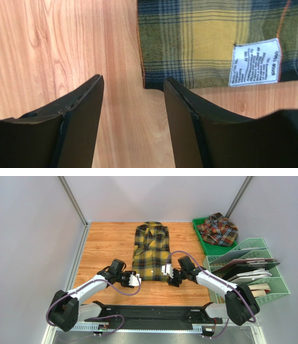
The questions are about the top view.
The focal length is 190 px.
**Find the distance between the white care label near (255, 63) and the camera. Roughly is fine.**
About 17 centimeters.

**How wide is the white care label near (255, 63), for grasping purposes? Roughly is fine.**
Something like 5 centimeters.

